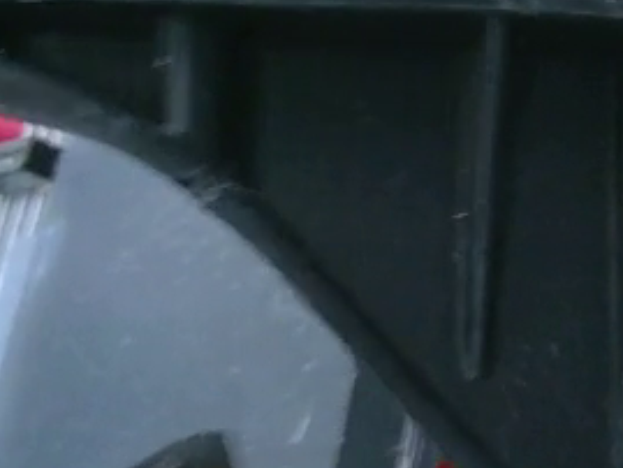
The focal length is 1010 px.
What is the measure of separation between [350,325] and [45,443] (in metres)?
0.635

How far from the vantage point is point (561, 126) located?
5.29 inches

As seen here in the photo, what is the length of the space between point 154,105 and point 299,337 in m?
0.435

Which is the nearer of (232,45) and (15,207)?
(232,45)

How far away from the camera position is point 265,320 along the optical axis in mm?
591

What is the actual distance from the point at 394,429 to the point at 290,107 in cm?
37.0

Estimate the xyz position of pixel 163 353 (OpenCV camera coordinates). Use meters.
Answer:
(-0.089, 0.075, 0.657)

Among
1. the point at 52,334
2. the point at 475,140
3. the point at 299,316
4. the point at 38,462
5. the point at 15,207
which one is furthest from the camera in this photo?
the point at 15,207

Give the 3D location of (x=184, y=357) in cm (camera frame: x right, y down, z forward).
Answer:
(-7.4, 7.6, 63.7)

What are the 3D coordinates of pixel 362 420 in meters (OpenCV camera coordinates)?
(0.027, 0.093, 0.503)

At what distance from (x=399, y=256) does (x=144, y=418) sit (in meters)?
0.536

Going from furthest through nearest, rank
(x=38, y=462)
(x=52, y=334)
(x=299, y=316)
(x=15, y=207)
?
(x=15, y=207), (x=52, y=334), (x=38, y=462), (x=299, y=316)

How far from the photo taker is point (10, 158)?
87.8 centimetres

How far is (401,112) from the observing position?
0.134 metres

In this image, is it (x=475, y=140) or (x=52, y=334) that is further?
(x=52, y=334)

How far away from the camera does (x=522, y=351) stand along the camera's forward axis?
0.134 meters

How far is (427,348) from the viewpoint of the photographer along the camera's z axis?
0.135m

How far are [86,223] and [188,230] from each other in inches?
5.57

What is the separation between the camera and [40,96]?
130 millimetres

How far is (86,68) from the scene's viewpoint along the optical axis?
0.440ft

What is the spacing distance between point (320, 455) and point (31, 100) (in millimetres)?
409

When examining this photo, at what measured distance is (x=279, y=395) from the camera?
558 mm

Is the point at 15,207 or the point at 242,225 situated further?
the point at 15,207
